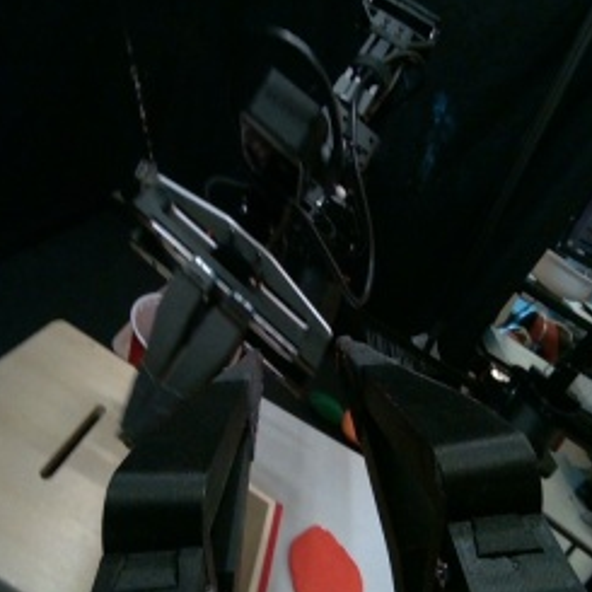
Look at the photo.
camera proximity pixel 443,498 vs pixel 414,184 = pixel 443,498
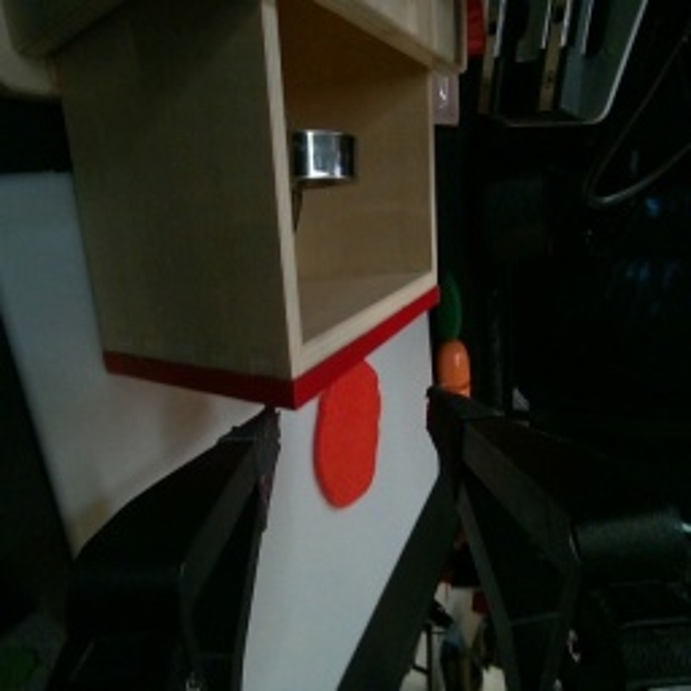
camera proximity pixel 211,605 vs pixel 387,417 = pixel 211,605
